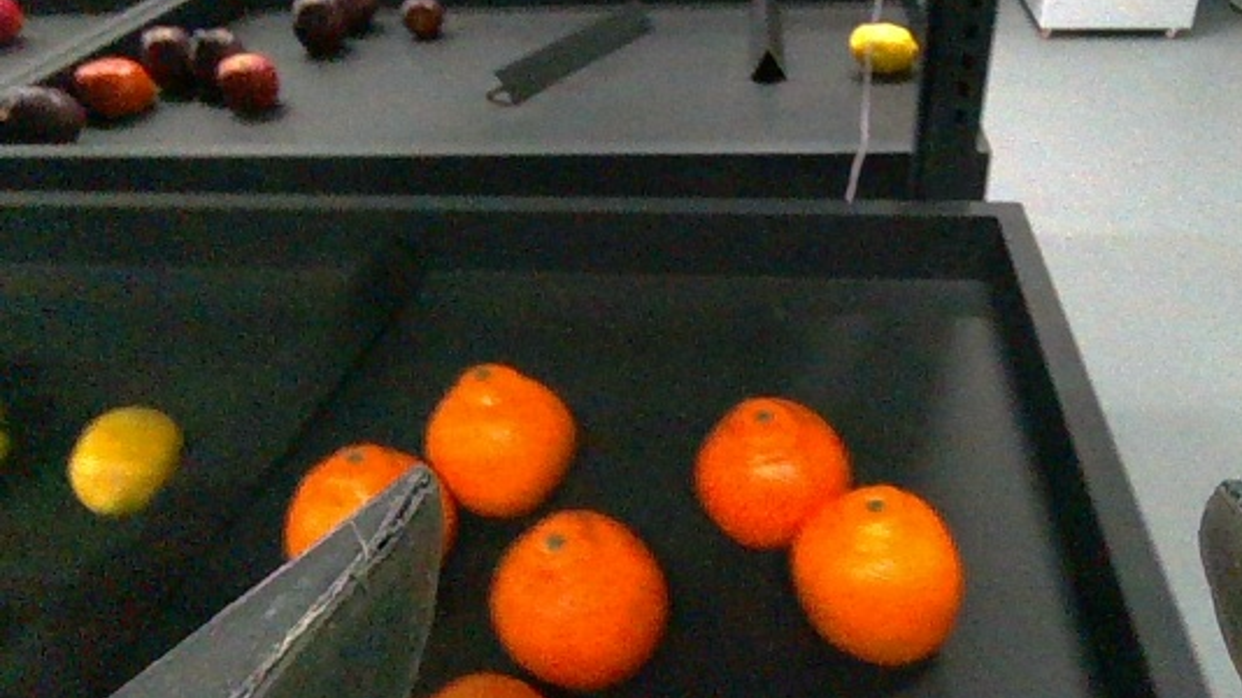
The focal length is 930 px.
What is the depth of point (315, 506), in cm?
52.4
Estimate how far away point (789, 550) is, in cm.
57.3
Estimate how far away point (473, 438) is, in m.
0.579
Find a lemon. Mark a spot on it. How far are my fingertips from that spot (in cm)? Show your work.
Where the fingertips would meet: pixel (817, 508), depth ≈ 10.0 cm
Lemon: pixel (126, 452), depth ≈ 62.0 cm
Ahead = object depth − fingertip depth = 62.0 − 10.0 = 52.0 cm
Right of the fingertips ≈ -42.6 cm
Down from the fingertips ≈ 8.1 cm
Straight-line distance = √(ahead² + right² + down²) = √(52.0² + (-42.6)² + 8.1²) = 67.7 cm
